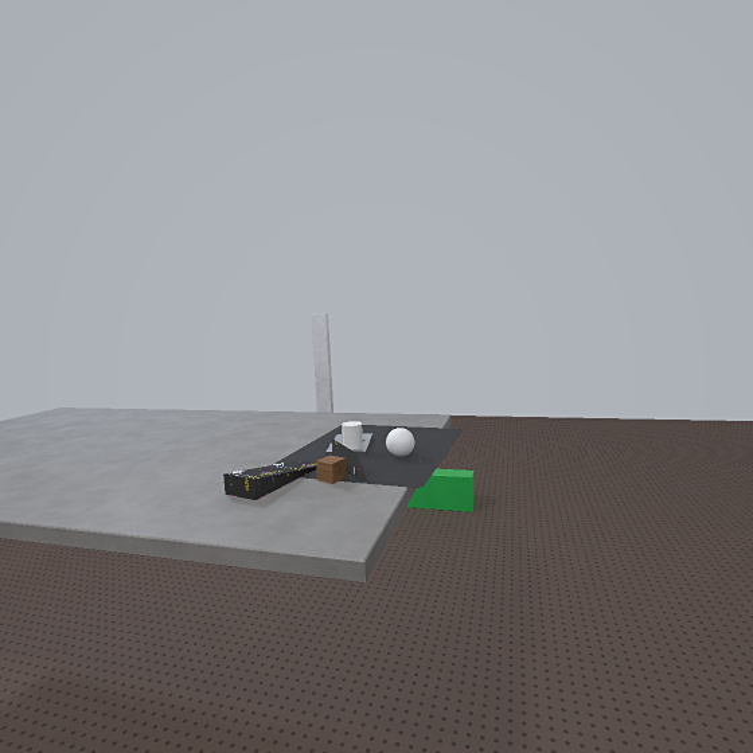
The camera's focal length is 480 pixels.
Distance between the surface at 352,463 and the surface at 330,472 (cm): 4.8
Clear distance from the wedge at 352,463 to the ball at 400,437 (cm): 9.3
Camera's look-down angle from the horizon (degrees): 8
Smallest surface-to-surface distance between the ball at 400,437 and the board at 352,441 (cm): 4.6
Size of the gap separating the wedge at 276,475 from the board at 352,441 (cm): 4.4
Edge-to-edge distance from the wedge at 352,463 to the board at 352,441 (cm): 3.6
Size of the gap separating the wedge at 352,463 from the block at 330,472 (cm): 1.2
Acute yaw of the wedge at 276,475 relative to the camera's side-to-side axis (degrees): 61
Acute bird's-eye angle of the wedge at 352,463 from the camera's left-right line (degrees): 64
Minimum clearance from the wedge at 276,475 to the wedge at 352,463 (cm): 1.6
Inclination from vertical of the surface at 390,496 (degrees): 90
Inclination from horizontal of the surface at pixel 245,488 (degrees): 90
